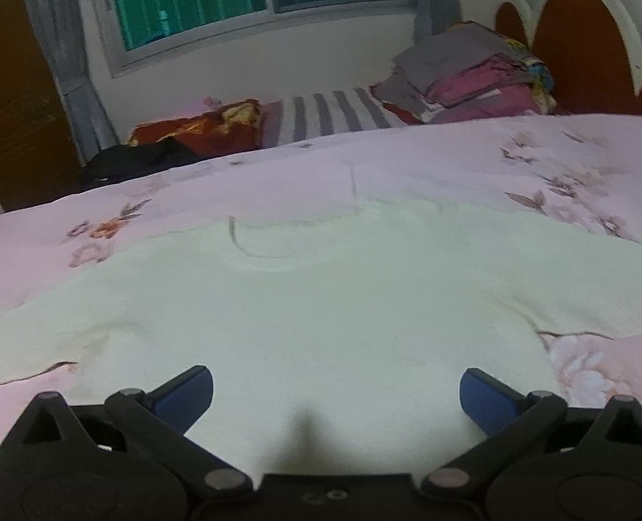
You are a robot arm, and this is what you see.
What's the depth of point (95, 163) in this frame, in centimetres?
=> About 108.4 cm
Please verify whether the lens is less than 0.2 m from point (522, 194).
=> No
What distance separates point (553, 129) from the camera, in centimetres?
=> About 49.9 cm
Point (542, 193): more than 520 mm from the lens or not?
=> No
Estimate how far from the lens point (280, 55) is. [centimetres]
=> About 168.2 cm
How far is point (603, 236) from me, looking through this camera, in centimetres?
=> About 30.5 cm
